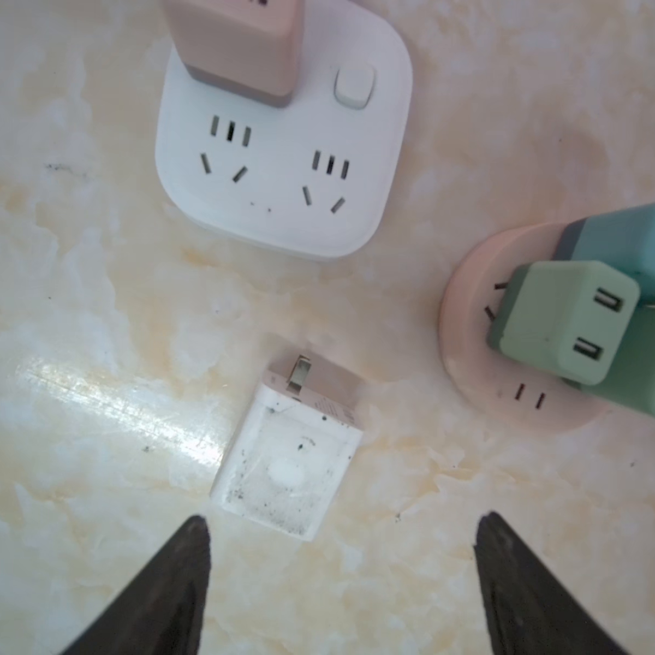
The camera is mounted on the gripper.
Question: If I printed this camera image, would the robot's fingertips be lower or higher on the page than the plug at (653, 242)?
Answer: Lower.

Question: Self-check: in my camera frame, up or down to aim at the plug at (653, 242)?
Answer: Up.

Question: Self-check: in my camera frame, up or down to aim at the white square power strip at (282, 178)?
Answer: Up.

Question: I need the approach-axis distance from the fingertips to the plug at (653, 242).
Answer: 6.9 cm.

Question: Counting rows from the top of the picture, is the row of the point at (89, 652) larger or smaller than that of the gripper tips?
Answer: Larger.

